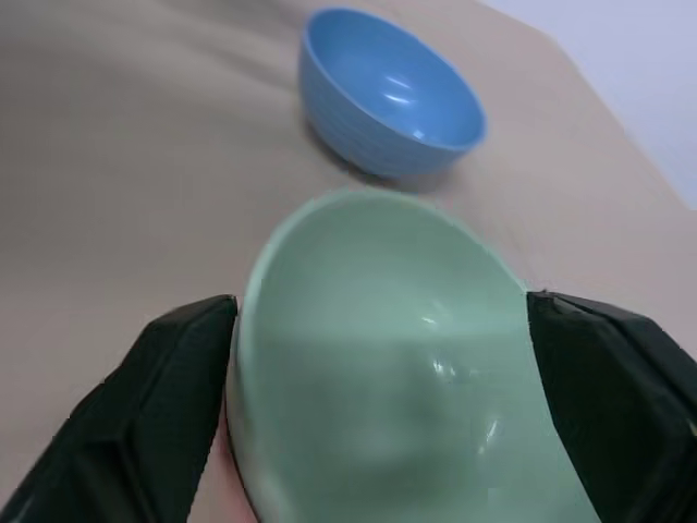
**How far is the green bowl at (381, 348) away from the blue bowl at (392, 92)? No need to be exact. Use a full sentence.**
From the green bowl at (381, 348) to the blue bowl at (392, 92) it is 8 inches.

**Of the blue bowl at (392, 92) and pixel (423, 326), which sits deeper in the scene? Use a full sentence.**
Between the blue bowl at (392, 92) and pixel (423, 326), the one lying at greater depth is the blue bowl at (392, 92).

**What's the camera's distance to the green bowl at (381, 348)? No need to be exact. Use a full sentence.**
In this image, the depth of the green bowl at (381, 348) is roughly 6 inches.

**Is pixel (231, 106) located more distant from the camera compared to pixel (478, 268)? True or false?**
True.

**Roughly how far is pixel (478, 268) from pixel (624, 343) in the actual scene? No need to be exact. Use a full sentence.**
The real-world distance between pixel (478, 268) and pixel (624, 343) is approximately 4 inches.

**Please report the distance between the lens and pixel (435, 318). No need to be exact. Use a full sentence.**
The depth of pixel (435, 318) is 7 inches.

